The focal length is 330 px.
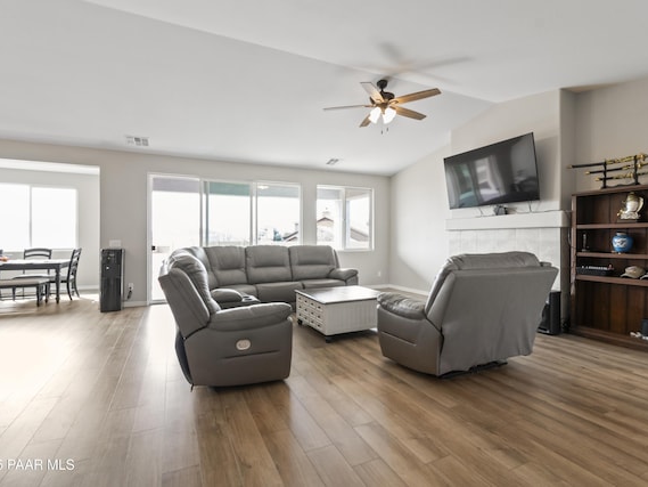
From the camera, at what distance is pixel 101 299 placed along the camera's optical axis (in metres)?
5.21

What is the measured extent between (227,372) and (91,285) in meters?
6.72

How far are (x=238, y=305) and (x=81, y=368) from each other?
1463mm

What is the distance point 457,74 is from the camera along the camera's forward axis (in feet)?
12.8

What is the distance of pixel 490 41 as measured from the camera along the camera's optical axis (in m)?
3.15

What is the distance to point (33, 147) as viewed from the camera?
519 centimetres

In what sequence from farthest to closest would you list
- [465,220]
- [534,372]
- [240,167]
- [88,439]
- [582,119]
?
[240,167] → [465,220] → [582,119] → [534,372] → [88,439]

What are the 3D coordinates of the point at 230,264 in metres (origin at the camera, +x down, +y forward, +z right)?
(0.34, 5.47, -1.54)

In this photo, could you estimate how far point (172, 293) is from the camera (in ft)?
7.51

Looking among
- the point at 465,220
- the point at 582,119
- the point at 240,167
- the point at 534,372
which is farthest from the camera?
the point at 240,167

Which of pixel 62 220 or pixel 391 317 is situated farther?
pixel 62 220

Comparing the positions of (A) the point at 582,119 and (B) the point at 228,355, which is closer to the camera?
(B) the point at 228,355

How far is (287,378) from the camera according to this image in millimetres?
2743

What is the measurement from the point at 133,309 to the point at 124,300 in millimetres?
360

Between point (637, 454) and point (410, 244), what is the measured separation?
222 inches

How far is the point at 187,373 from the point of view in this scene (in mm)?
2470

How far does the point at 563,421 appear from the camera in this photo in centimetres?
209

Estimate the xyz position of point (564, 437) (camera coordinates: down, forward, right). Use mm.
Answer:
(1127, 1920, 1398)

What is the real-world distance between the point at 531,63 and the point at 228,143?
4.37 meters

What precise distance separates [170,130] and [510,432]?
5414mm

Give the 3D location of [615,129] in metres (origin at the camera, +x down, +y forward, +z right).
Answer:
(-1.40, 4.06, 3.59)

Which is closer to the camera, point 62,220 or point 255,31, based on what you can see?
point 255,31

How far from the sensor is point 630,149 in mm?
3939
